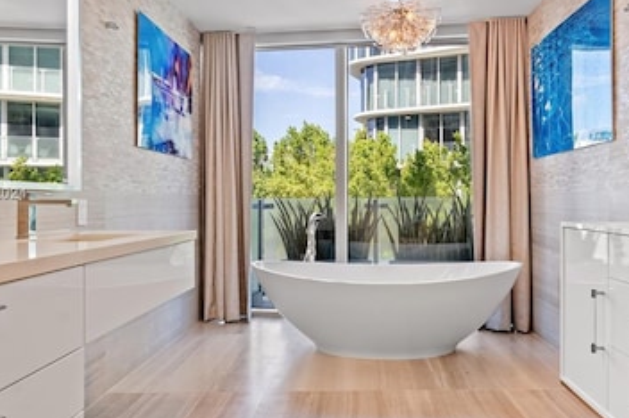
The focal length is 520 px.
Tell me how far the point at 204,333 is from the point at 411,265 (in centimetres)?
169

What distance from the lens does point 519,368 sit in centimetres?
301

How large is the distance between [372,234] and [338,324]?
1.39m

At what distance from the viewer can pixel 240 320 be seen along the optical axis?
14.6ft

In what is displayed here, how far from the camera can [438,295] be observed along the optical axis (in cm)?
303

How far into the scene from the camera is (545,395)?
8.42ft

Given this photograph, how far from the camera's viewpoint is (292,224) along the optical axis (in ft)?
15.2

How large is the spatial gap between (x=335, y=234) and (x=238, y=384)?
6.19 ft

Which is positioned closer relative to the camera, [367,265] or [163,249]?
[163,249]

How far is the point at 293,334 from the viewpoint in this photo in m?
3.94

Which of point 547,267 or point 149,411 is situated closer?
point 149,411

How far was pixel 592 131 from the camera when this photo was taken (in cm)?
292

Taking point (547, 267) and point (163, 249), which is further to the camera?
point (547, 267)

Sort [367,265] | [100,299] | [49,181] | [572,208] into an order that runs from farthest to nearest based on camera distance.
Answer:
1. [367,265]
2. [572,208]
3. [49,181]
4. [100,299]

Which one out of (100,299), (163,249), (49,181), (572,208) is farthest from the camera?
(572,208)

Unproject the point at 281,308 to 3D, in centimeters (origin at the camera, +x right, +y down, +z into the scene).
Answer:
(-20, 65, 345)

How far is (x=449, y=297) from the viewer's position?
3.04 metres

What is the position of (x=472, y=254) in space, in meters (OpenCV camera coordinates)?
(1.36, 0.39, 4.27)

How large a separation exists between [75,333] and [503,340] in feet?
10.3

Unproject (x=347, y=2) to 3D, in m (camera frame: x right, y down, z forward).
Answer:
(0.26, -1.52, 3.74)

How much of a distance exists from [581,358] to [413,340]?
1.38 m

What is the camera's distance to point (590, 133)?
2.94 metres

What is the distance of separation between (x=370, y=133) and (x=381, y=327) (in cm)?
192
